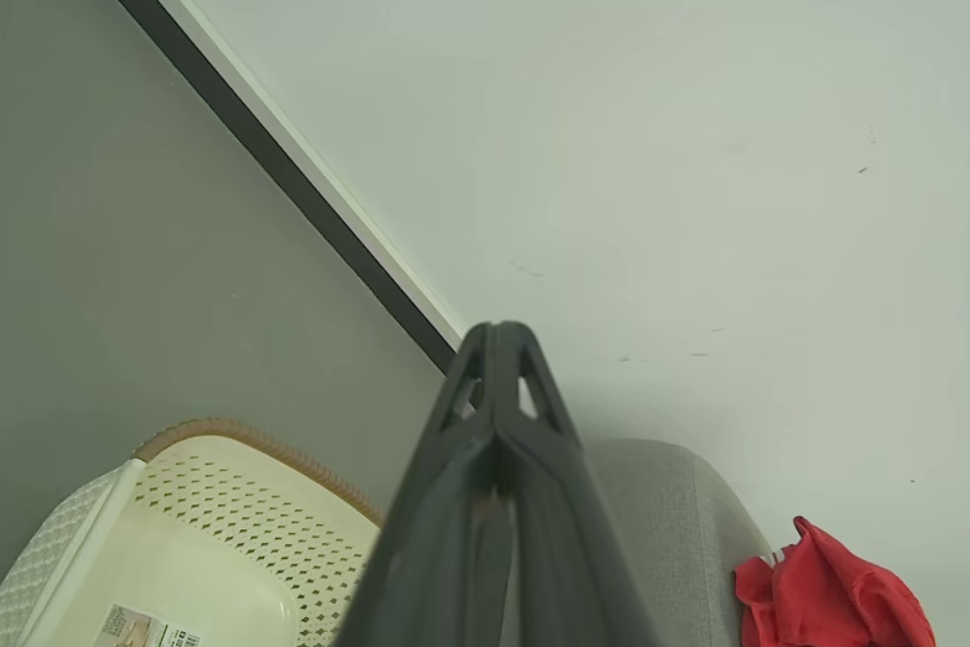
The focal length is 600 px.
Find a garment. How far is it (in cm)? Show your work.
Position in the image: (833, 619)
Edge pixels: (743, 641), (927, 619)
Apparent size = √((927 - 743)² + (641 - 619)²) = 185 px
True size ≈ 16.5 cm
Distance from the camera = focal length · true size / apparent size = 600 · 16.5 / 185 = 53.5 cm
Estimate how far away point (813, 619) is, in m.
0.558
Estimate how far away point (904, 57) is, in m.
0.533
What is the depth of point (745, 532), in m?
0.705
